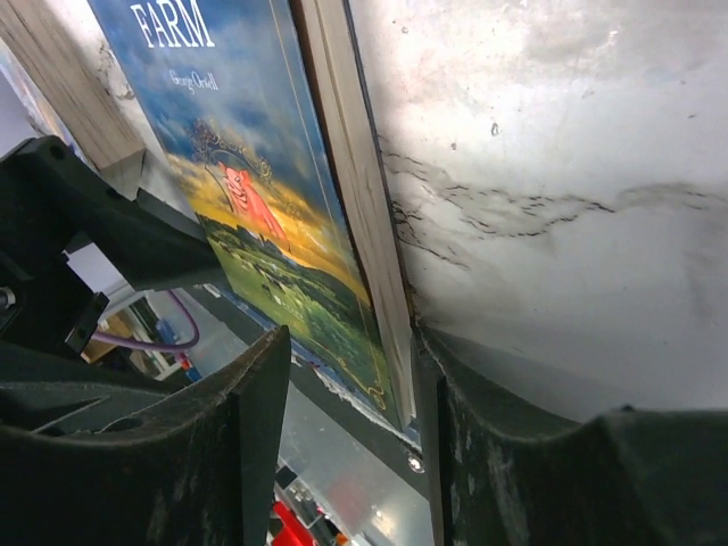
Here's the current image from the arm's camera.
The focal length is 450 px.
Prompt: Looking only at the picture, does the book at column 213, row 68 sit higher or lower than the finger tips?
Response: higher

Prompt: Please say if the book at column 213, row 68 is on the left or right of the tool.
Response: left

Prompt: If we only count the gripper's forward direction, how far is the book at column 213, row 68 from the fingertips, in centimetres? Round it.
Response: about 5 centimetres

